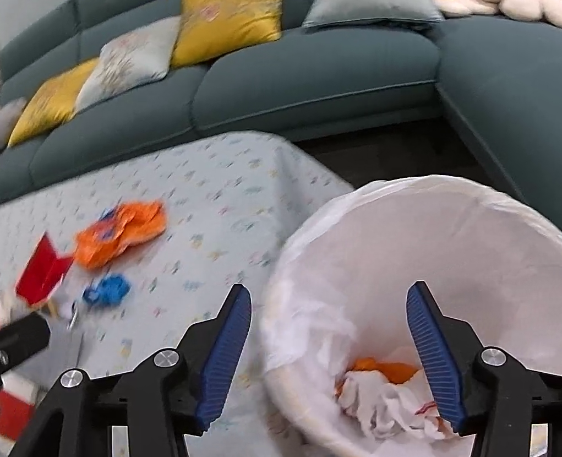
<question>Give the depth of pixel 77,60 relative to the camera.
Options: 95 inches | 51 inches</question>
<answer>51 inches</answer>
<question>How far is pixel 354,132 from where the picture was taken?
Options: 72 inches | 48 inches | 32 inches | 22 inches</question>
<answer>48 inches</answer>
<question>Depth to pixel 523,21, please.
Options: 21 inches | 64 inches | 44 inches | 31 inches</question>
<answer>31 inches</answer>
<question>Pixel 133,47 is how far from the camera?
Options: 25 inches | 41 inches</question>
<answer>41 inches</answer>
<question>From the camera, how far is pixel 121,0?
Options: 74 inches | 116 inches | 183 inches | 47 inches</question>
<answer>47 inches</answer>
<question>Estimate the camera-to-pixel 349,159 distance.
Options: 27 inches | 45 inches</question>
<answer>45 inches</answer>
